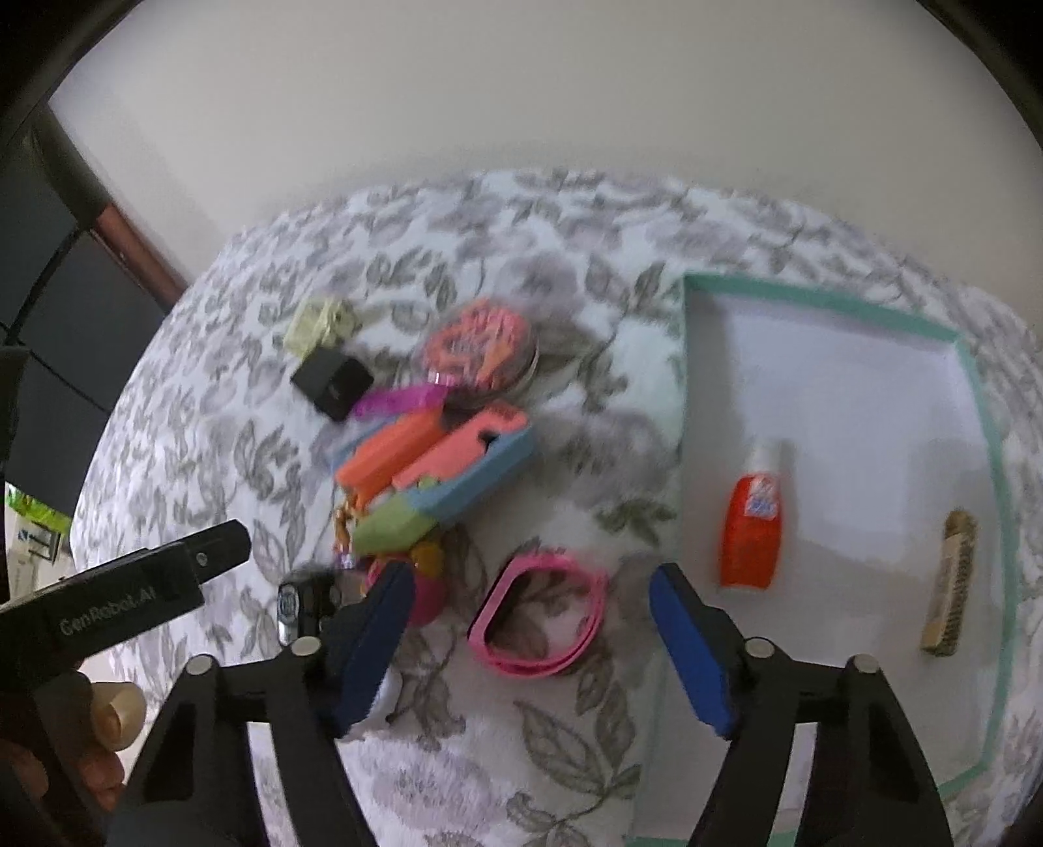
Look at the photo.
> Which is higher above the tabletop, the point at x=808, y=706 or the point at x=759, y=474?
point at x=808, y=706
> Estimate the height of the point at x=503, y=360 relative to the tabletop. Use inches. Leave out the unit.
1.1
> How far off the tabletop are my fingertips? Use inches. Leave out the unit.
2.2
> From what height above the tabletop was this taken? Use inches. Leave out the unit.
7.4
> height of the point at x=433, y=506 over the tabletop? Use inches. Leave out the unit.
1.4
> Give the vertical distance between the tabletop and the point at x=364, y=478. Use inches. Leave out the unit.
1.4
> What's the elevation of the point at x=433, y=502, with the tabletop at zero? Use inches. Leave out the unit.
1.4
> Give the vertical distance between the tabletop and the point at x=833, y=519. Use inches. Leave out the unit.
0.0
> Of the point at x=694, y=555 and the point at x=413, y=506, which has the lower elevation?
point at x=694, y=555
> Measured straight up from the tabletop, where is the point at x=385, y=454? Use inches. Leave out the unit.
1.3
